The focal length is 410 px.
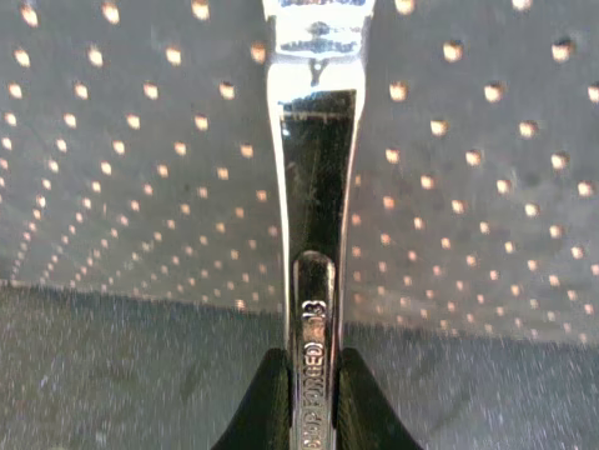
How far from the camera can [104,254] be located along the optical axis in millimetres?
244

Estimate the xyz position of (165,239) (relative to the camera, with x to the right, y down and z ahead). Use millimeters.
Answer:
(-71, 8, 213)

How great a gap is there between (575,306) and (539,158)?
117 mm

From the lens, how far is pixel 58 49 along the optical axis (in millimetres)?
122

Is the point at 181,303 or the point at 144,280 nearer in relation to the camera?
the point at 144,280

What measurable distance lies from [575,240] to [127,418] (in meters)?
0.266

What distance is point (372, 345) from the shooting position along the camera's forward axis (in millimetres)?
257

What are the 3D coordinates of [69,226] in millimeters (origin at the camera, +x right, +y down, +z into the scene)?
(-126, 1, 220)

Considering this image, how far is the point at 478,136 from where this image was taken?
123 mm

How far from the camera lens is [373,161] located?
140mm

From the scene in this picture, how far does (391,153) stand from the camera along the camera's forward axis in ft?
0.448

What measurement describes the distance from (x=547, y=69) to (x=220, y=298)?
0.222m

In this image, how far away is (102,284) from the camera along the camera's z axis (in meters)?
0.286

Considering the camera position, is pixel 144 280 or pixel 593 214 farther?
pixel 144 280

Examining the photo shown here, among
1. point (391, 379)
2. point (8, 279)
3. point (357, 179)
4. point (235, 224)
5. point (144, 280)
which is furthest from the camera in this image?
point (8, 279)

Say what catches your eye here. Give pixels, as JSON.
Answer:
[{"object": "chrome wrench", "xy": [313, 188]}]

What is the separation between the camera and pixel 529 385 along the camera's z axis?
0.764 ft
